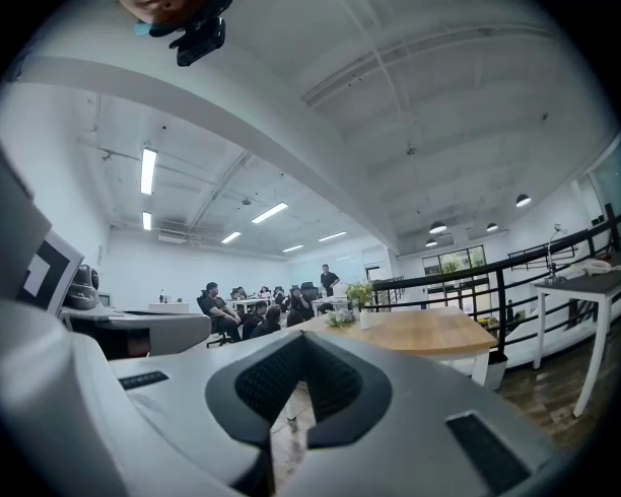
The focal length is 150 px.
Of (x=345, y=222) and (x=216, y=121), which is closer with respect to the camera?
(x=216, y=121)

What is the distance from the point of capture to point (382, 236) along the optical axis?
13.321ft

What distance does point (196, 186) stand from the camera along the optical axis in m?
3.02

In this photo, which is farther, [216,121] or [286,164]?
[286,164]

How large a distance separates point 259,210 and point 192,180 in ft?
7.71

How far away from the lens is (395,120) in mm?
2111

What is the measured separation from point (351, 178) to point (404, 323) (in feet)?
7.69

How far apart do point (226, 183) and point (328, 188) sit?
8.480 ft

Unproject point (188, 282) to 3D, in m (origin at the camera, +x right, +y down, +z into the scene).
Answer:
(-4.688, 1.296, 4.845)

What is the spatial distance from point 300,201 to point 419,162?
349.4 cm

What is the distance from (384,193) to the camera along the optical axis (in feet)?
14.60

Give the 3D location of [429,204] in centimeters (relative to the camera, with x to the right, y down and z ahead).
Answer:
(447.5, -166.6, 487.3)

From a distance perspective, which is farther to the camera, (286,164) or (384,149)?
(384,149)

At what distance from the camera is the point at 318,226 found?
6703 mm

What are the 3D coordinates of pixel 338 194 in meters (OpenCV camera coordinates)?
(0.371, -0.719, 1.961)

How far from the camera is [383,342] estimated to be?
0.66 meters

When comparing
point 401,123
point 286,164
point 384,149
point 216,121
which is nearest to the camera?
point 216,121

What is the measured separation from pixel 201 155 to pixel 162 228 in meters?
3.77

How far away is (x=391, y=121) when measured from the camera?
84.26 inches

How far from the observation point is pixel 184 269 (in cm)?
482.6

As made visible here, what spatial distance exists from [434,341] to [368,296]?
0.55 m

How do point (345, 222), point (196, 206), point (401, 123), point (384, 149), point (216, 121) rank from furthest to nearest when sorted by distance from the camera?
point (345, 222) → point (196, 206) → point (384, 149) → point (401, 123) → point (216, 121)

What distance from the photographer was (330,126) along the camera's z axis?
7.199ft
